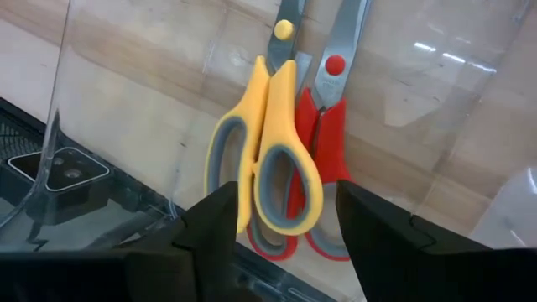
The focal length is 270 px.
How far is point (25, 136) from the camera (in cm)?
23.0
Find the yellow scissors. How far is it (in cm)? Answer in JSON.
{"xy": [262, 113], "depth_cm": 14.9}
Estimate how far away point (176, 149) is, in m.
0.190
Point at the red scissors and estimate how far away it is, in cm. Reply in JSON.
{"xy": [320, 113], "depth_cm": 14.5}
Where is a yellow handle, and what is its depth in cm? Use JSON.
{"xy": [280, 138], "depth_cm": 13.8}
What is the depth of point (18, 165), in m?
0.168
